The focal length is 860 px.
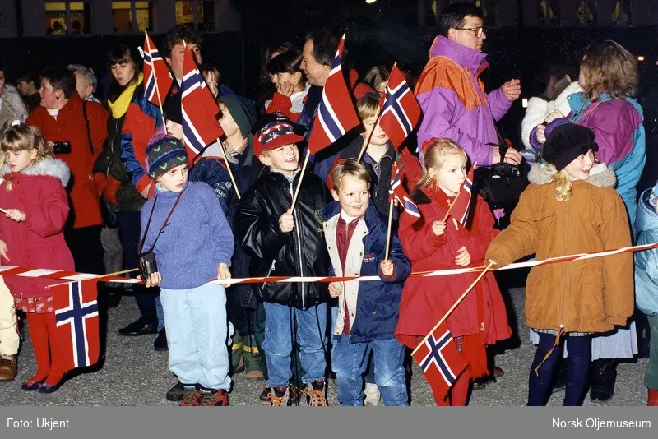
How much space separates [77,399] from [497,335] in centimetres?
295

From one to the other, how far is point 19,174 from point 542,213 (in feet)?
11.8

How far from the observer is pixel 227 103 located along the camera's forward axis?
6.25 m

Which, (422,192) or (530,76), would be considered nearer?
(422,192)

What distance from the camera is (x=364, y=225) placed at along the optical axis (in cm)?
515

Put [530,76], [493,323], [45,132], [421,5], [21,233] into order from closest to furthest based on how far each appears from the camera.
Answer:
[493,323] → [21,233] → [45,132] → [530,76] → [421,5]

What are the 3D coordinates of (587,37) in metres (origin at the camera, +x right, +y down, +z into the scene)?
(7.76, -5.47, 25.81)

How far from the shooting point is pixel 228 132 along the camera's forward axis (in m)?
6.22

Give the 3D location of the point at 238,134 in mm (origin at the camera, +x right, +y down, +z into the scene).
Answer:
(-663, -621, 6277)

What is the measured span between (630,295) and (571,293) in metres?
0.37

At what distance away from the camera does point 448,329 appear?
5.04 m

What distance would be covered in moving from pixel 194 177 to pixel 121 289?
8.93ft

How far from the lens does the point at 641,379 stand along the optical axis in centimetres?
600

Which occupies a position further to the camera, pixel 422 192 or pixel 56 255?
pixel 56 255

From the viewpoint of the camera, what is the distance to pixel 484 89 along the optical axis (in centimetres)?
633

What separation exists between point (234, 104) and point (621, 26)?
72.2 ft

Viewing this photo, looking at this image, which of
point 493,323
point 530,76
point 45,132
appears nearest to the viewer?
point 493,323

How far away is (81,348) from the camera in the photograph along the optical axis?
19.1ft

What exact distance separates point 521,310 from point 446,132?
2.52 metres

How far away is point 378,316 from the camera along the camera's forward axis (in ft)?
16.8

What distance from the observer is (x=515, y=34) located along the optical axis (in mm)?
25359

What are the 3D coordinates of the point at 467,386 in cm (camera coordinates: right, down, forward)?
(83, 100, 514)

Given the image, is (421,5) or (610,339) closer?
(610,339)
